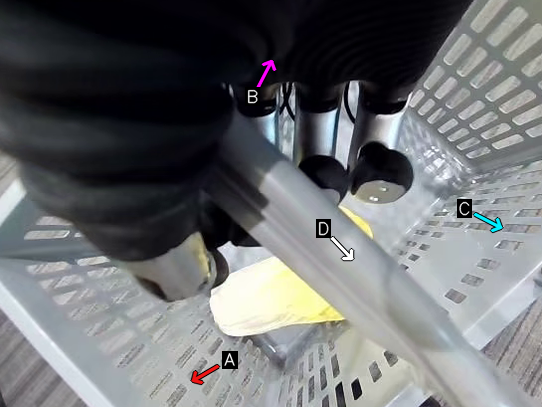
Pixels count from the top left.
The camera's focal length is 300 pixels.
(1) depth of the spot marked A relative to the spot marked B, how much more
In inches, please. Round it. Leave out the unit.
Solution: 7
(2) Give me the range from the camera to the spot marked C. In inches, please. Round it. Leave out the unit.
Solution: 9
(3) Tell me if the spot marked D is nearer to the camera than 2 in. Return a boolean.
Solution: False
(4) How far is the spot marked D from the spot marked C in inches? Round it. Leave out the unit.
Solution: 8
